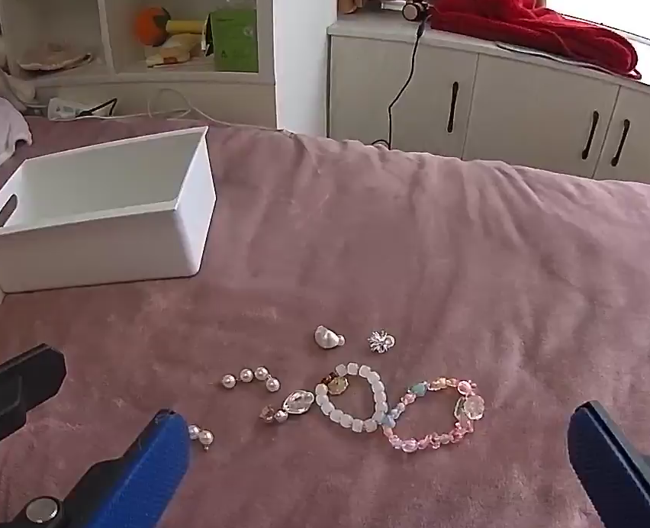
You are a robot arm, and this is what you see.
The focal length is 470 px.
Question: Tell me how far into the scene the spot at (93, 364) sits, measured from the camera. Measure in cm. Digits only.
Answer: 41.0

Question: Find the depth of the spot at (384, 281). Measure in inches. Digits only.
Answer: 18.8

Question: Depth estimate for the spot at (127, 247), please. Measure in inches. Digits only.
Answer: 18.4

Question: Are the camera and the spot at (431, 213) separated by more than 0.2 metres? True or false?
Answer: true

